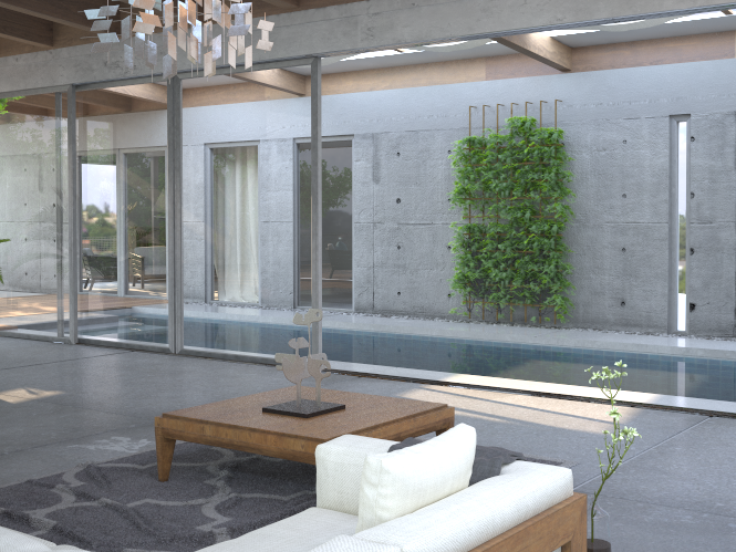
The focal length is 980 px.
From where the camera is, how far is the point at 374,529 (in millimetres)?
2585

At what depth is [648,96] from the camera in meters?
10.9

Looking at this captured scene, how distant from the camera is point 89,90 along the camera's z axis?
10444 mm

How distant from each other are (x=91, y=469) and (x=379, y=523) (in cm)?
288

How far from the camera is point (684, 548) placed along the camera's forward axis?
3897mm

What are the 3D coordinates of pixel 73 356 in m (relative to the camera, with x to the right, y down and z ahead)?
(-2.82, 0.77, 9.68)

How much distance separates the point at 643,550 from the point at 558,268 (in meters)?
7.91

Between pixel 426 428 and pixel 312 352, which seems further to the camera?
pixel 312 352

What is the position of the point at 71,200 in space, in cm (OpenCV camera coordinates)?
(-311, -80, 1055)

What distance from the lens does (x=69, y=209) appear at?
1058 cm

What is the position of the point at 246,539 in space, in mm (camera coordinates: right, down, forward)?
(-384, 835, 3182)

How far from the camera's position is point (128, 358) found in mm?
9487

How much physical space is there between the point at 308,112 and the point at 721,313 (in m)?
5.15

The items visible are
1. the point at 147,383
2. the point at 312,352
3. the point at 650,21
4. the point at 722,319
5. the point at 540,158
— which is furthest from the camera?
the point at 540,158

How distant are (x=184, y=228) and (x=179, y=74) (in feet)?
4.89

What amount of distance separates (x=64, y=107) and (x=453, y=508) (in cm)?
889

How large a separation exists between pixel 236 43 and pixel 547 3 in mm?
3422

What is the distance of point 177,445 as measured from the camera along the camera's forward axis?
5813 mm

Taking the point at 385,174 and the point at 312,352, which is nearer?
the point at 312,352

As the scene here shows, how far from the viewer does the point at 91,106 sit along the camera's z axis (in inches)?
411

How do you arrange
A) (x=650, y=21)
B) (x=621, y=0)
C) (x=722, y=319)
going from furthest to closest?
(x=722, y=319) > (x=650, y=21) > (x=621, y=0)

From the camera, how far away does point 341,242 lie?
13.9 metres
